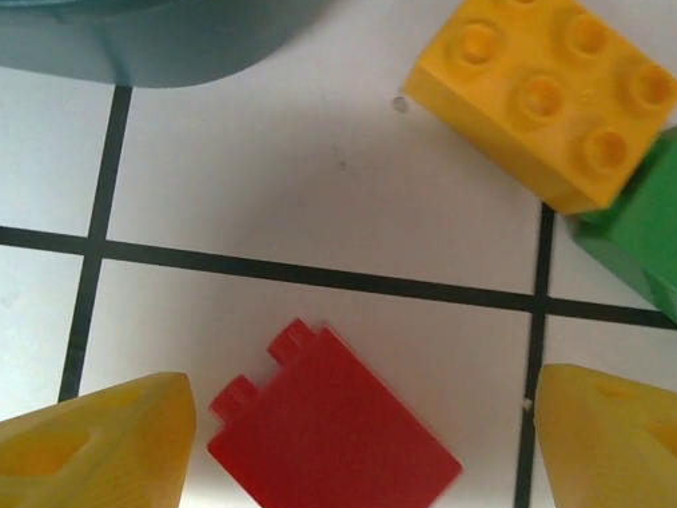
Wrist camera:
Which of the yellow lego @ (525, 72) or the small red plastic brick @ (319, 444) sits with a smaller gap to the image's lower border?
The small red plastic brick
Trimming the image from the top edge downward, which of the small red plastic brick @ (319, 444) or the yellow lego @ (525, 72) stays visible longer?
The small red plastic brick
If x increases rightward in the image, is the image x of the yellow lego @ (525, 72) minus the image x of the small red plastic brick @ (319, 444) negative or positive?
Positive
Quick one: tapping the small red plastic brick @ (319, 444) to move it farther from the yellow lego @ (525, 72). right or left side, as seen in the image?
Right
